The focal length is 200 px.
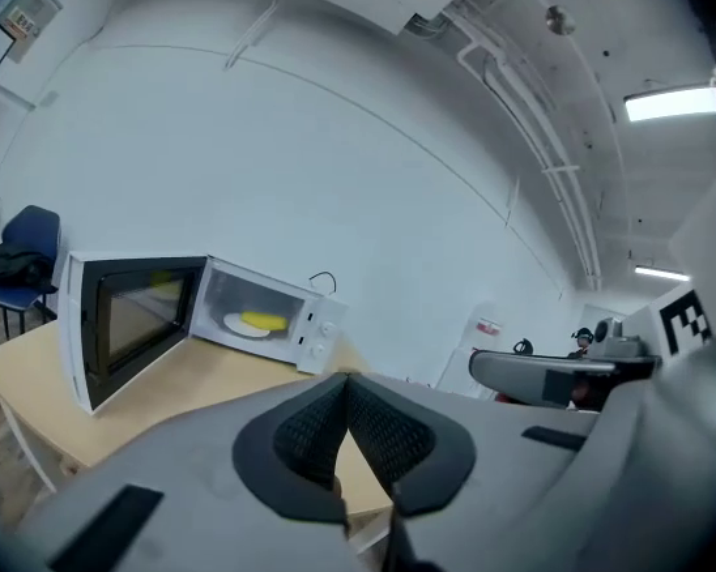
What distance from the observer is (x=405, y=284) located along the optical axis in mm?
1271

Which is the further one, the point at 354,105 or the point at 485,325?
the point at 485,325

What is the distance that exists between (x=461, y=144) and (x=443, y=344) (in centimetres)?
161.5

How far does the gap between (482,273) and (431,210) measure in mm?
763

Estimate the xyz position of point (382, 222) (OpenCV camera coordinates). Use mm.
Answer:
(147, -376, 1136)

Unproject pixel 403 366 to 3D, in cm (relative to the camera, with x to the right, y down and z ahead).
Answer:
(33.6, 59.3, 139.8)

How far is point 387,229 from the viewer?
115.6cm

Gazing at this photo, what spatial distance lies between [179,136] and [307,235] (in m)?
0.90

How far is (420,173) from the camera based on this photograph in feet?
3.86

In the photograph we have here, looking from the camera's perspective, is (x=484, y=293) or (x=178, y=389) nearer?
(x=178, y=389)

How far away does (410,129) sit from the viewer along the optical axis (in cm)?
110.0

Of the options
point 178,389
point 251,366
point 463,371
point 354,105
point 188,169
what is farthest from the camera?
point 463,371

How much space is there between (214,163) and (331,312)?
963 mm

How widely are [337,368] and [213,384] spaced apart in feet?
1.28

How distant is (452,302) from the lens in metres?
1.47

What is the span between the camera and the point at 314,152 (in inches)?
36.11

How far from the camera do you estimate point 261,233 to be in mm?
904

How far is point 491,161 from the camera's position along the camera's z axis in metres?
1.43

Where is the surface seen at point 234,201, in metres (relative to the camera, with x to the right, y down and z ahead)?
(-0.611, -0.419, 0.820)

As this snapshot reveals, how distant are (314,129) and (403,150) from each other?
57.6 centimetres

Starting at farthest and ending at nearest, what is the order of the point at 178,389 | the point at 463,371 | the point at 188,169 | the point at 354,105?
the point at 463,371 > the point at 354,105 > the point at 188,169 > the point at 178,389

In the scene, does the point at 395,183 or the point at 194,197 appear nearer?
the point at 194,197

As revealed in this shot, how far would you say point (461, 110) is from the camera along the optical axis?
1.23m
